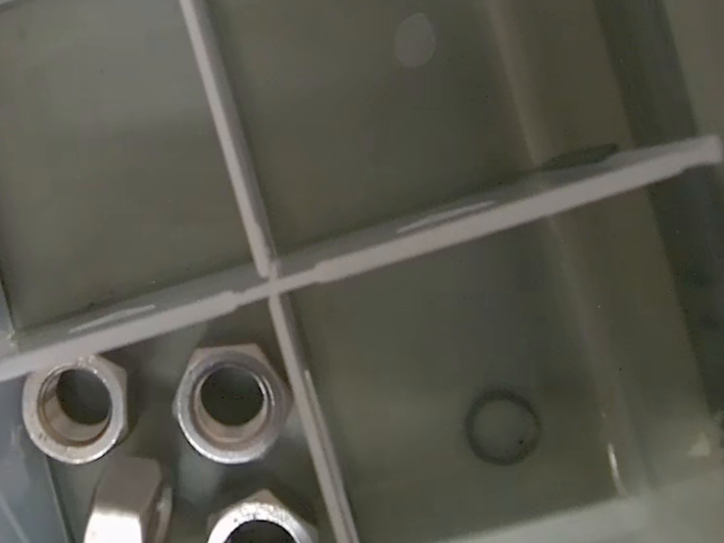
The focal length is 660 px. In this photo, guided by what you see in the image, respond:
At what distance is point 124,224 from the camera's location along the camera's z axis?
0.144 meters

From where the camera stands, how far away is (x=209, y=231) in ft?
0.484

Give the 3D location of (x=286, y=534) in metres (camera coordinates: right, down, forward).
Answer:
(-0.018, 0.055, 0.152)

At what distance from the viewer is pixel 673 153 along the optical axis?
4.00 inches

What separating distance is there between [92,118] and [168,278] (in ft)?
0.130

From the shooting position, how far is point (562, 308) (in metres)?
0.160

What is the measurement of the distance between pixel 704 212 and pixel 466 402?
62mm

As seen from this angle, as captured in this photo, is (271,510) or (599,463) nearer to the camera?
(271,510)

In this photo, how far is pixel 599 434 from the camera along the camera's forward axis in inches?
6.42

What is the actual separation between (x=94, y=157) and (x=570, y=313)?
111mm

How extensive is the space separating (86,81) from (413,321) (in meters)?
0.091

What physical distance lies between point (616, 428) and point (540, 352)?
0.071 feet

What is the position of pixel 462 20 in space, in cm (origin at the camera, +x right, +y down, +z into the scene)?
(2.0, -5.2, 15.2)

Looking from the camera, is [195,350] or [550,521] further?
[550,521]

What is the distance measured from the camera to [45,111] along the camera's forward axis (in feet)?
0.458

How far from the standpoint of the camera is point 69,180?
0.142 metres

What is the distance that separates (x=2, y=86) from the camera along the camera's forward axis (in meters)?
0.137

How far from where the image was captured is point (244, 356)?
143mm

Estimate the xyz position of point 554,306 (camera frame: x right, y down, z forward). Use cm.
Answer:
(3.9, 0.7, 16.0)
